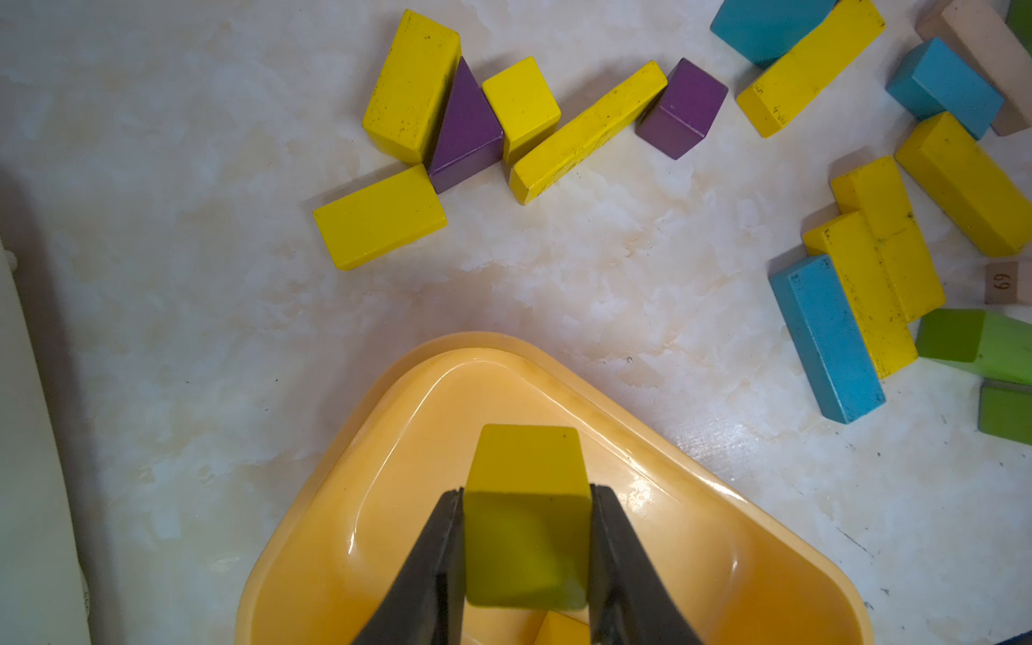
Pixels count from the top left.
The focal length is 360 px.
If this photo were mirrored left-to-right, would the yellow block at x=772, y=101 appear on the left or right of the yellow cube at x=528, y=491?
Answer:
left
Suppose each object is pasted where the other one was. Is the yellow block at x=772, y=101 now to the left or right of the yellow cube at x=528, y=491?
Answer:
left
In a top-to-bottom list of what's in the photo, would the purple cube at x=675, y=124 be placed ahead of the yellow cube at x=528, y=491?
Answer:
yes
In a depth image where larger numbers mean farther from the camera, which would have the larger value, the purple cube at x=675, y=124 or the yellow cube at x=528, y=491?
Answer:
the purple cube
